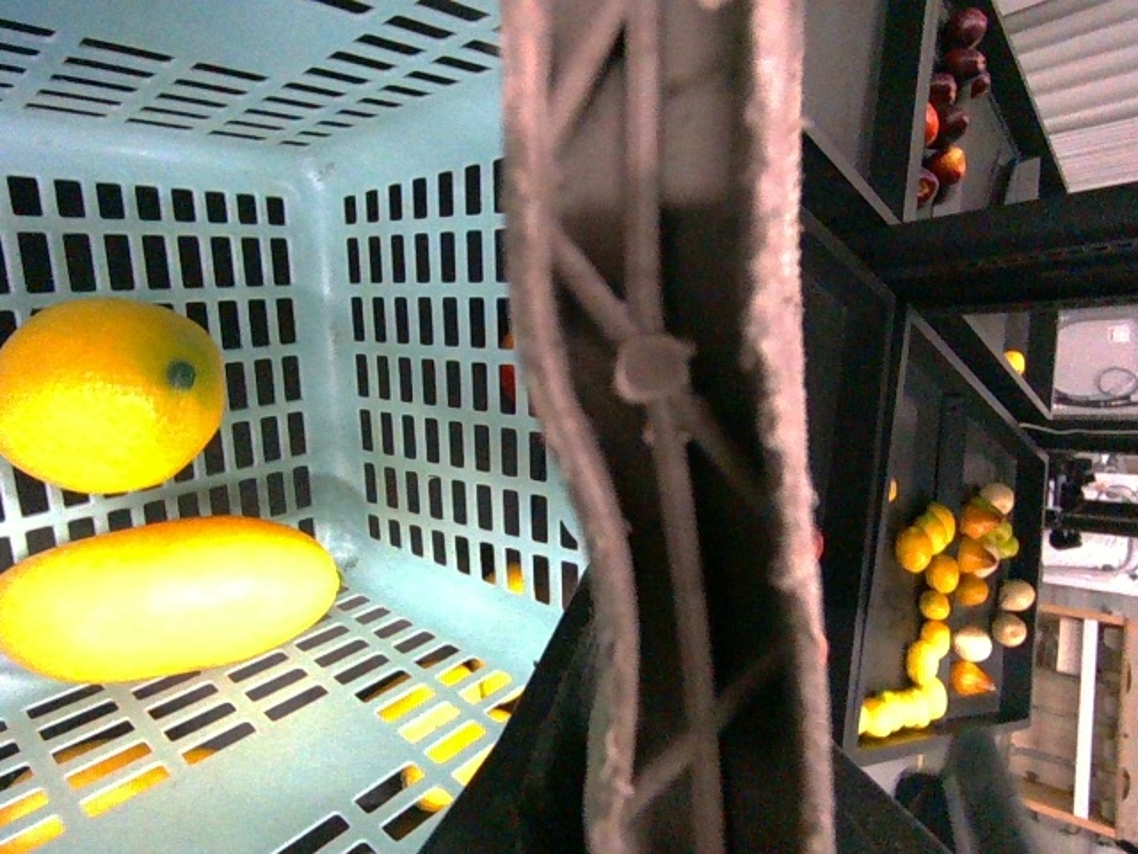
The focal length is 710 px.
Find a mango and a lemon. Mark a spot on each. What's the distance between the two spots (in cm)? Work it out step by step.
Mango: at (160, 596), depth ≈ 24.4 cm
Lemon: at (107, 392), depth ≈ 21.5 cm
Gap across the image ≈ 6.9 cm
Depth gap = 24.4 - 21.5 = 2.9 cm
Distance = √(gap across the image² + depth gap²) = √(6.9² + 2.9²) = 7.5 cm
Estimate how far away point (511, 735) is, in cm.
7.3
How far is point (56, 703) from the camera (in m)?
0.26
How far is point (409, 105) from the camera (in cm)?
25.3
